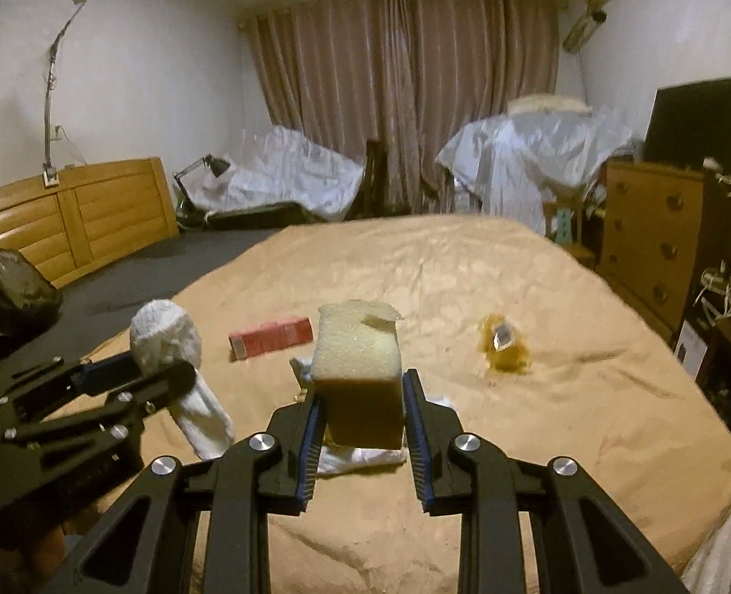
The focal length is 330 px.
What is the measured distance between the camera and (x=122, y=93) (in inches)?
49.64

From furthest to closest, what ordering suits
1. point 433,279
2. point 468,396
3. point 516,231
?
point 516,231 > point 433,279 > point 468,396

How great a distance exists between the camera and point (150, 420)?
1.108 ft

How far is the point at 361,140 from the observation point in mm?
2527

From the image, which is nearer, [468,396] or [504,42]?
[468,396]

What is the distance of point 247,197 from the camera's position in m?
2.013

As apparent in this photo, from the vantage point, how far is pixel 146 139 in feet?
5.091

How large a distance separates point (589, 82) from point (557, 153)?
3.691 feet

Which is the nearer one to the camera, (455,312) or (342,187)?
(455,312)

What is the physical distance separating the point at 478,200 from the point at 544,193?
17.87 inches

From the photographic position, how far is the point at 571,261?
0.732 metres

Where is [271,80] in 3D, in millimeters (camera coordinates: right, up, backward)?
(-853, 1962, -2438)

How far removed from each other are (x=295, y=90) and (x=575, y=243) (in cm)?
253.3

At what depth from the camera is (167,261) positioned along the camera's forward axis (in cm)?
121.2

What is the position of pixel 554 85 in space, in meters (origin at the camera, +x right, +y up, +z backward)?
(1.635, 1.819, -2.055)

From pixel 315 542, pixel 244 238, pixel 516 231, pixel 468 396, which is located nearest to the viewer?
pixel 315 542

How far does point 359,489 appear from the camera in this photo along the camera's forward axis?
0.256 meters

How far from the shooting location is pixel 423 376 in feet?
1.321

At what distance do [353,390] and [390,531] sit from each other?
0.637ft

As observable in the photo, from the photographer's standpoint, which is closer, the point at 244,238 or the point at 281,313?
the point at 281,313

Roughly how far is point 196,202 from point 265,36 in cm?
185.6

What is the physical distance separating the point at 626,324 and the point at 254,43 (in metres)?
3.412

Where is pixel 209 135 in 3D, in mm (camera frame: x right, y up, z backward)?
(-1230, 1270, -2172)
